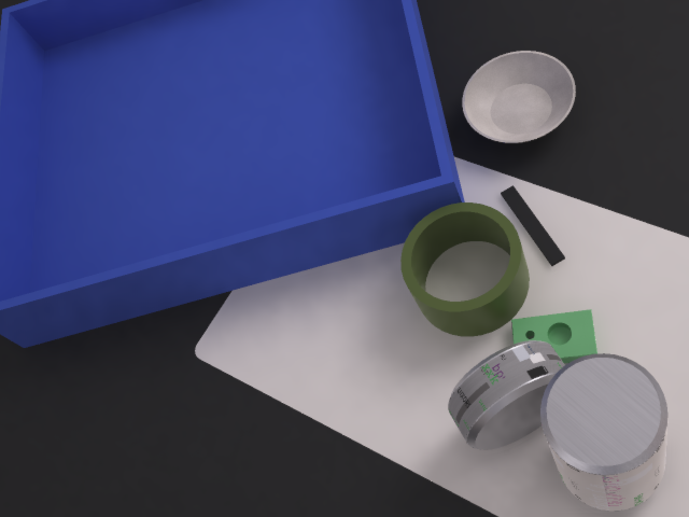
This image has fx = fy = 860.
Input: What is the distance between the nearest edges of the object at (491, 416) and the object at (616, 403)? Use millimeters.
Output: 7
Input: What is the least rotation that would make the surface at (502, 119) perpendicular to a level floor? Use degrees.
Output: 90
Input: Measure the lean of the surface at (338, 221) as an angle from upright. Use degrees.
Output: 0
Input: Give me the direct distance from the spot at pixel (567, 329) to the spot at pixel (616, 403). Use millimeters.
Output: 146
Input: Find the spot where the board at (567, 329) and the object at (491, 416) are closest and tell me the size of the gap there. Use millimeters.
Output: 9
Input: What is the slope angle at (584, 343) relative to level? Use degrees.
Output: 0
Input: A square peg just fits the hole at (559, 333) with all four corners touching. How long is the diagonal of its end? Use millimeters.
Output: 18
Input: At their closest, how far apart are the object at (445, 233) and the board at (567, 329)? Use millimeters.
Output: 4
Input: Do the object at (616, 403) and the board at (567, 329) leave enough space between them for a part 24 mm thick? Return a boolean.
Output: true
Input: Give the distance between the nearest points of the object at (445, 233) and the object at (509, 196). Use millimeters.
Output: 14
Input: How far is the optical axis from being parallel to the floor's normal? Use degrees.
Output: 33
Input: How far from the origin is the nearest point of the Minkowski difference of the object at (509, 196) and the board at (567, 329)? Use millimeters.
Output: 45
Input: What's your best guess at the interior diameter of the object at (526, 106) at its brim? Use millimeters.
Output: 92
